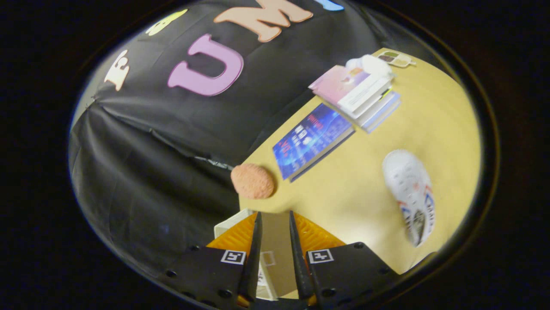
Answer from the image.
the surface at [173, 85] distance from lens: 16.1 inches.
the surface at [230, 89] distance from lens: 20.5 inches.
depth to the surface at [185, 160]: 25.0 inches.
